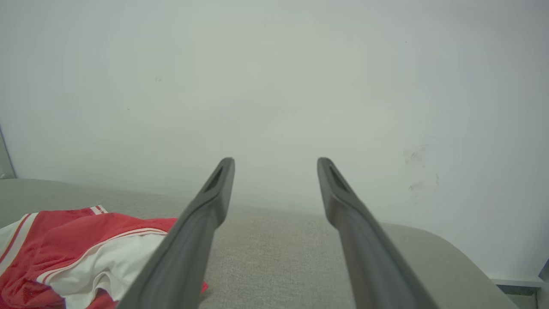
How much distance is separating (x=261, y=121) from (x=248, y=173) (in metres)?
0.164

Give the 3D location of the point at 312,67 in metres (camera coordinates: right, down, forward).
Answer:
(0.102, -0.221, 0.541)

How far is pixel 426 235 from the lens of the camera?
0.426m

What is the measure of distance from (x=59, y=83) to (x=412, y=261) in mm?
1032

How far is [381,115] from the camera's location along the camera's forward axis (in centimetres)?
55.5

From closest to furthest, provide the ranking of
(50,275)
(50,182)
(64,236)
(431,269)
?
(50,275), (64,236), (431,269), (50,182)

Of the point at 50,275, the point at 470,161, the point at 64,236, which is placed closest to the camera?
the point at 50,275

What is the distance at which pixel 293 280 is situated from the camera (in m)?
0.278

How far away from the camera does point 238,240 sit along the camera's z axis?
34.1 centimetres

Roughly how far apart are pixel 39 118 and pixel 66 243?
2.436ft

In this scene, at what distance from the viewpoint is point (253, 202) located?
0.661 meters

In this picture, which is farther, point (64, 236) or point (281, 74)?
point (281, 74)

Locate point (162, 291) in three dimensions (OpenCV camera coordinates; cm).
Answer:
(-2.8, 3.6, 5.2)

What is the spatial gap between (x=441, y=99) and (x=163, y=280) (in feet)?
2.263

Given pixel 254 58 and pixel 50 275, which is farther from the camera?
pixel 254 58

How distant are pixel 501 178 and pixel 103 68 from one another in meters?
1.204

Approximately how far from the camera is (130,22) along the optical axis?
21.94 inches

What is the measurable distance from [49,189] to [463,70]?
104.4cm

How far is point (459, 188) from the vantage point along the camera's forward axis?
0.585 meters

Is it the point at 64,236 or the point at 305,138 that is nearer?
the point at 64,236

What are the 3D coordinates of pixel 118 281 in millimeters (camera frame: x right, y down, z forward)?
(-147, 123, 191)

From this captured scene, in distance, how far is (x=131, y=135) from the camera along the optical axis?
64.6cm

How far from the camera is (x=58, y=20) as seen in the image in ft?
1.881
